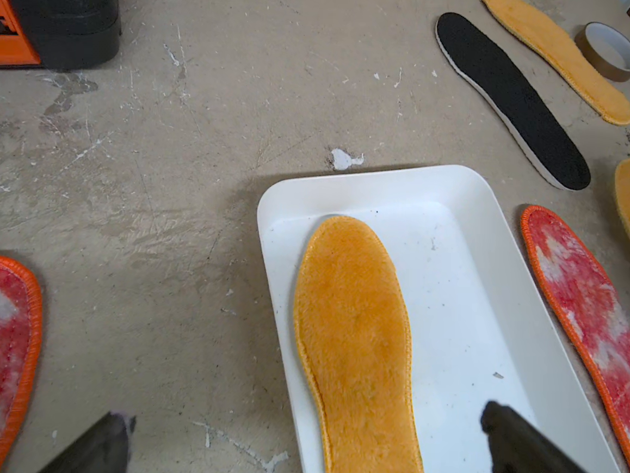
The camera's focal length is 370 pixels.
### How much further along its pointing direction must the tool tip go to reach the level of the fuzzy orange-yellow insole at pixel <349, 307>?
I'd say 13.4 cm.

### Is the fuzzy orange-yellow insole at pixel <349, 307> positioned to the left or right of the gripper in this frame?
Right, no doubt.

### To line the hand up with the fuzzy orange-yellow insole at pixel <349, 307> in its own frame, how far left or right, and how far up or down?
Move the gripper 2.3 cm to the right and 7.1 cm down.

